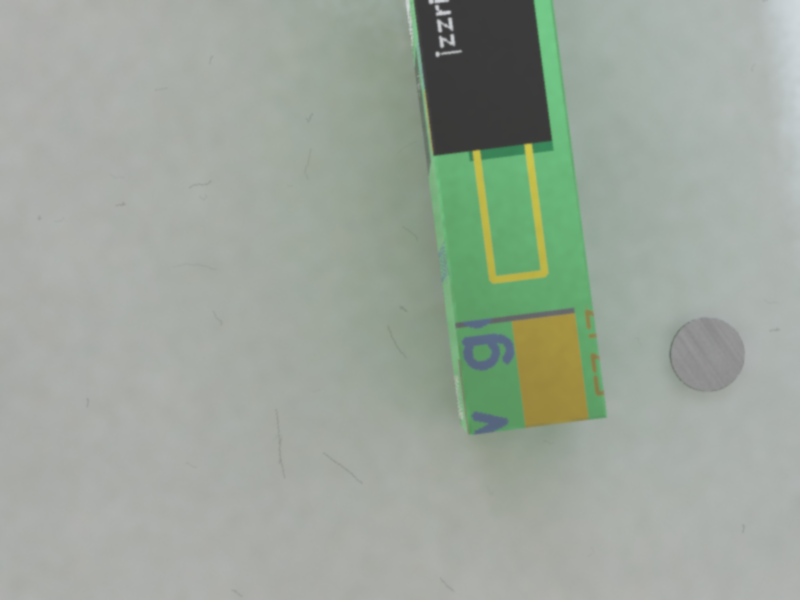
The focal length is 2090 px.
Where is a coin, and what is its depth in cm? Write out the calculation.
Position in the image: (707, 354)
Opposite edges: (670, 354), (744, 354)
Apparent size = 744 - 670 = 74 px
True size: about 2.2 cm
Depth = focal length * true size / apparent size = 2090 * 2.2 / 74 = 62.1 cm
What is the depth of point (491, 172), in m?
0.55
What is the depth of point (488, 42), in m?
0.55
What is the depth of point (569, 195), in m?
0.55
